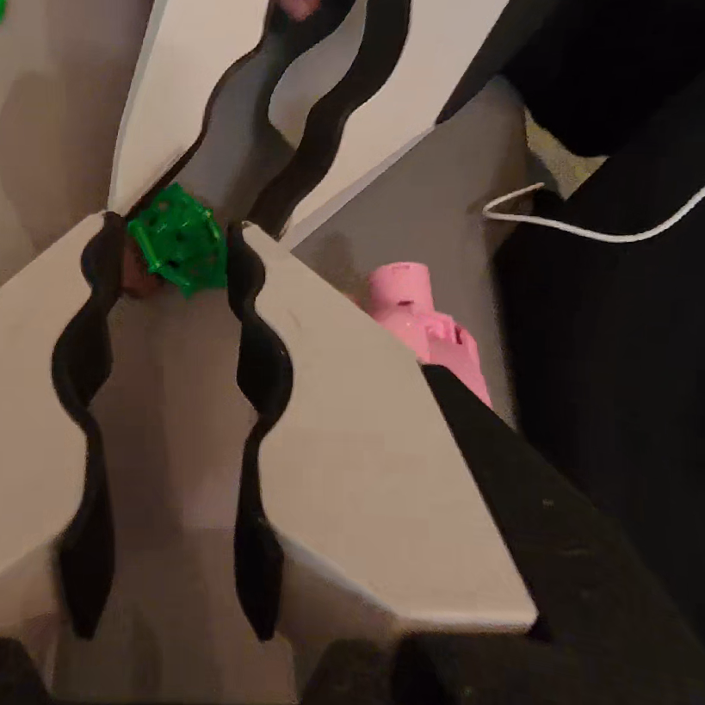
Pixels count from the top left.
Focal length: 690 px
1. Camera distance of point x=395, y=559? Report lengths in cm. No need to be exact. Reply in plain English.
In camera coordinates, point x=395, y=559 has a depth of 7 centimeters.
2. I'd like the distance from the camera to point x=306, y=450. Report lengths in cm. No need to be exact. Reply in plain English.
From the viewpoint of this photo, point x=306, y=450 is 8 centimeters away.
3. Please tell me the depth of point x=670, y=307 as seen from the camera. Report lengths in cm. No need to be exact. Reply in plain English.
The distance from the camera to point x=670, y=307 comes out to 29 centimeters.
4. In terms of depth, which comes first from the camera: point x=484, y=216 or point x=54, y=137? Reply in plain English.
In the depth comparison of point x=484, y=216 and point x=54, y=137, the closer one is point x=54, y=137.
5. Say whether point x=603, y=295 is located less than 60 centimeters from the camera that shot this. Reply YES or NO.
YES
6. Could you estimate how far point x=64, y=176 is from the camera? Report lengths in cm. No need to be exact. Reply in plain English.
The distance between the lens and point x=64, y=176 is 16 centimeters.
